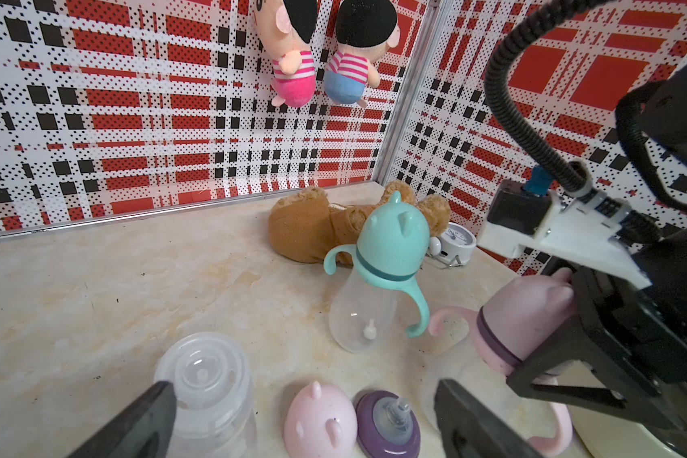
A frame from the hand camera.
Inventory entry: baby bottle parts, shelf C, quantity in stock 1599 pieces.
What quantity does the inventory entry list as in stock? 1599 pieces
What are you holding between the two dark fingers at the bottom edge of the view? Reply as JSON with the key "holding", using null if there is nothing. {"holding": null}
Give me the fingertip distance to the loose pink cap at (320,429). A rough figure will do. From the end effector fingertips to the loose pink cap at (320,429) it is 0.16 meters.
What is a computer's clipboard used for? It temporarily holds copied or cut data so that it can be pasted elsewhere.
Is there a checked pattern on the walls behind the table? Yes, the walls have a checked pattern in red, black and white.
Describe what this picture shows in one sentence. Baby bottles and bottle parts sit on a pale marbled tabletop with a brown plush toy behind them, two dolls hanging on a patterned wall, and a robot arm at the right gripping a pink-topped bottle.
